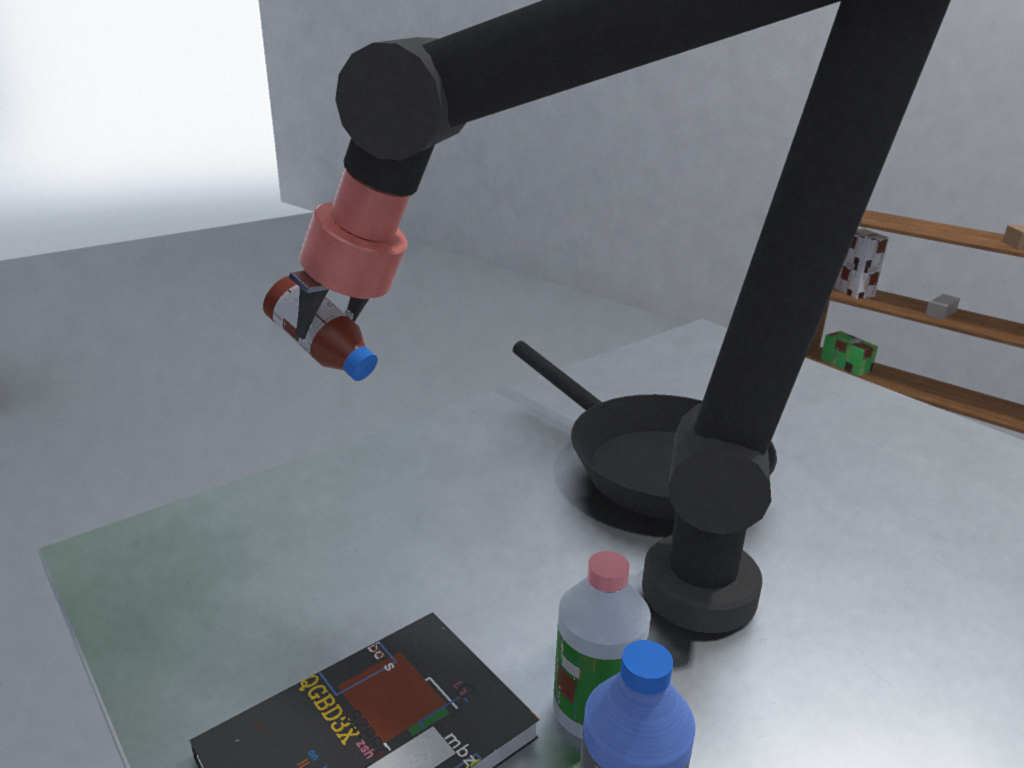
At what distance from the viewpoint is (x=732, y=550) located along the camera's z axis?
0.691 meters

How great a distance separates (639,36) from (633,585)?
494 millimetres

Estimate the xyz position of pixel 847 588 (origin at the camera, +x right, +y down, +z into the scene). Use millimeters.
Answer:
(330, 201, 763)

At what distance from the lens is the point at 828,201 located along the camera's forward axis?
53.9 cm

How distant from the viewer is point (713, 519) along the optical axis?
2.159 feet

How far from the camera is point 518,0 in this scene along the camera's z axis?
11.864 feet

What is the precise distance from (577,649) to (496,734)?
0.091 m

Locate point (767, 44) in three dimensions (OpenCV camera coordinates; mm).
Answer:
(969, -1287, 2944)

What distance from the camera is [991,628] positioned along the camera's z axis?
718 millimetres

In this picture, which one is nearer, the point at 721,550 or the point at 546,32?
the point at 546,32

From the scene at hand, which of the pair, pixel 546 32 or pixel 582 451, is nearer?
pixel 546 32

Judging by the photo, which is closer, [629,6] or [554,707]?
[629,6]

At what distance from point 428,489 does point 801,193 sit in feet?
1.741

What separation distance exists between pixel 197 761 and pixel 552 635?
302mm

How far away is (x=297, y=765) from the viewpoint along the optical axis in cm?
55.4

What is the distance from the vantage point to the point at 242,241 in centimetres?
459.8

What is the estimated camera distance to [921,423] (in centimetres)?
106.5
